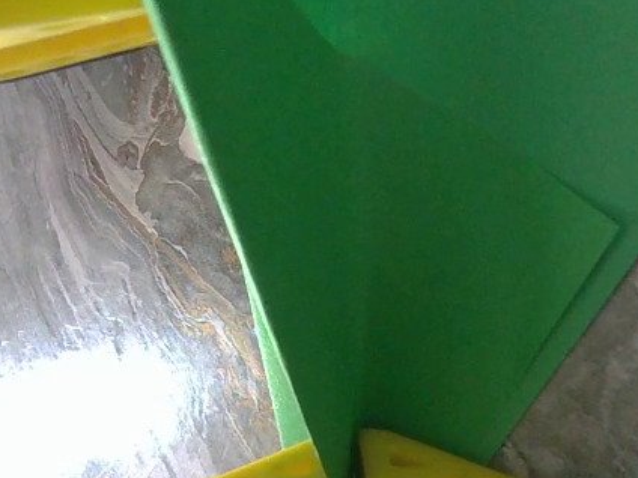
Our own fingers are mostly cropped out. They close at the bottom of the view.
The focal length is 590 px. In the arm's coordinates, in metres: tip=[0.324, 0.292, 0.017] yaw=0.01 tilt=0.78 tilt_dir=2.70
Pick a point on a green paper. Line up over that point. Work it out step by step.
Green paper: at (467, 105)
Going straight down, the gripper lands at: (368, 453)
Error right in the image ≈ 0.021 m
Error up in the image ≈ 0.054 m
Image right, in the arm's axes = (cos(yaw), sin(yaw)) = (cos(0.01), sin(0.01)) = (1.000, 0.010)
Image up, in the arm's axes = (-sin(yaw), cos(yaw)) = (-0.010, 1.000)
Move = error right * image right + error up * image up = 0.021 * (1.000, 0.010) + 0.054 * (-0.010, 1.000) = (0.020, 0.054) m
Target = tip + move = (0.324, 0.292) + (0.020, 0.054) = (0.344, 0.346) m
Distance to move = sqrt(0.020^2 + 0.054^2) = 0.058 m
Already lined up (within 0.02 m)? 0.058 >= 0.02, so no
